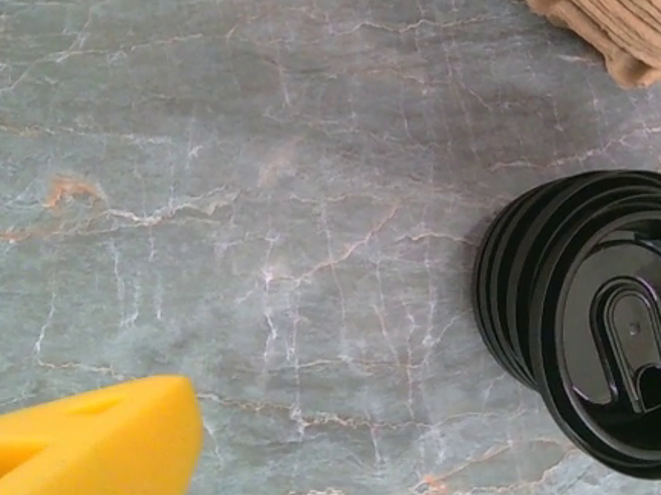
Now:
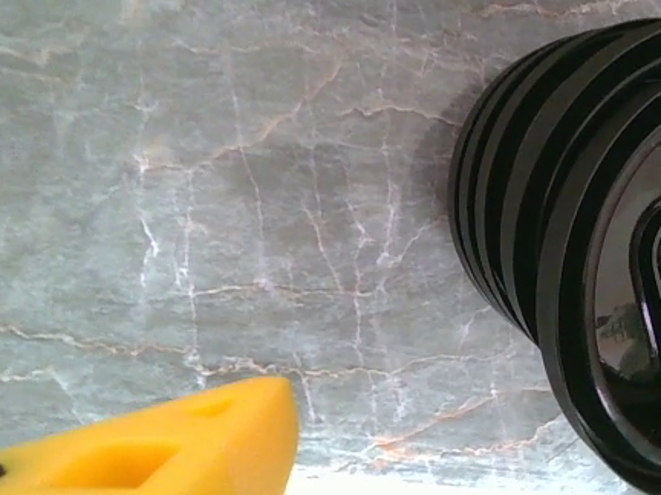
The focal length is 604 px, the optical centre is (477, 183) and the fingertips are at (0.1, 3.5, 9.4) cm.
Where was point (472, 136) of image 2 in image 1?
[485, 251]
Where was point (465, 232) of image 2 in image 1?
[484, 315]
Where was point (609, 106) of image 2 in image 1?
[566, 225]
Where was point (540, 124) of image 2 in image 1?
[526, 240]
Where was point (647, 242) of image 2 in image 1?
[600, 311]
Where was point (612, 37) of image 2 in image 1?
[569, 184]
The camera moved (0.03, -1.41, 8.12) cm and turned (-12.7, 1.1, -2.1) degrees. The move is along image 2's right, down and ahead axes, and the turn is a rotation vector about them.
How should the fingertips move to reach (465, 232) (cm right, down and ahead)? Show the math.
Match in image 1: (484, 315)
Lens distortion: small
Corrected for the turn = (484, 315) rotated by (12.7, -1.1, 2.1) degrees = (470, 179)
Disparity in y = 179 - 232 = -53 px
Pixels from centre = 179 - 183 = -4 px
Depth = (focal length × move down - pixels from centre × move ahead) / disparity = (604 × (-1.41) - (-4) × 8.12) / (-53) = (-851.64 - (-32.48)) / (-53) = -819.16 / (-53) = 15.5 cm
Right of the camera = (x - centre x) × depth / focal length = (465 - 477) × 15.5 / 604 = -0.3 cm
Down from the camera = (y - centre y) × depth / focal length = (232 - 183) × 15.5 / 604 = 1.3 cm
Offset = (right, down, depth) - fingertips = (-0.3, 1.3, 15.5) - (0.1, 3.5, 9.4) = (-0.4, -2.2, 6.1) cm
Would the fingertips close on that exact spot? no
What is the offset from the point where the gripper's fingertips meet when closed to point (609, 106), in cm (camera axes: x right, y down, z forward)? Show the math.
Match in image 1: (566, 225)
Lens distortion: small
Corrected for the turn = (566, 225) rotated by (12.7, -1.1, 2.1) degrees = (556, 93)
Disparity in x = 556 - 609 = -53 px
Pixels from centre = 556 - 477 = 79 px
Depth = (focal length × move right - pixels from centre × move ahead) / disparity = (604 × 0.03 - 79 × 8.12) / (-53) = (18.12 - 641.48) / (-53) = -623.36 / (-53) = 11.8 cm
Right of the camera = (x - centre x) × depth / focal length = (609 - 477) × 11.8 / 604 = 2.6 cm
Down from the camera = (y - centre y) × depth / focal length = (106 - 183) × 11.8 / 604 = -1.5 cm
Offset = (right, down, depth) - fingertips = (2.6, -1.5, 11.8) - (0.1, 3.5, 9.4) = (2.5, -5.0, 2.4) cm
Would the fingertips close on that exact spot? no
